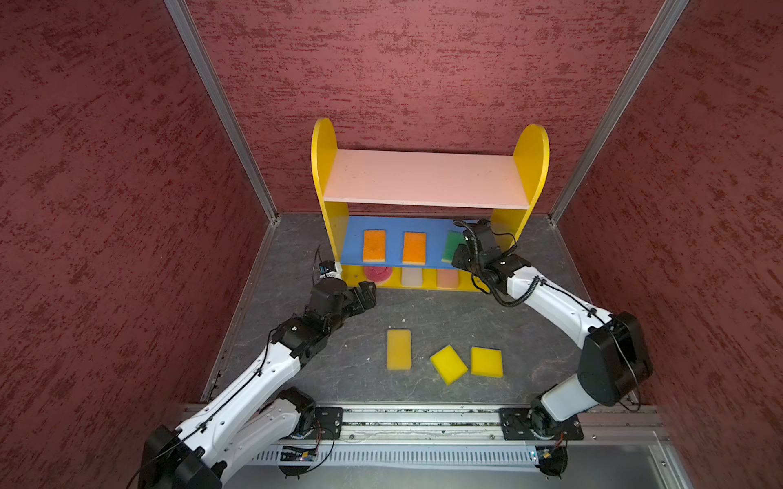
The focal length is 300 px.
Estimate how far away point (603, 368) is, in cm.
44.8
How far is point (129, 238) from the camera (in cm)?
61.2
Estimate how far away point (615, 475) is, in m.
1.181
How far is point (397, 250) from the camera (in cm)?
92.4
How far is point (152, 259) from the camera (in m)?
0.664
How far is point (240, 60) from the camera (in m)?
0.821
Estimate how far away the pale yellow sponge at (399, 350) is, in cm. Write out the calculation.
Edge pixels: (399, 329), (399, 370)
Real span: about 11.8 cm
Span in the image = 370 - 329 = 41 px
Distance from the camera = focal length * real span / span in the image = 300 * 11.8 / 41 = 86.3 cm
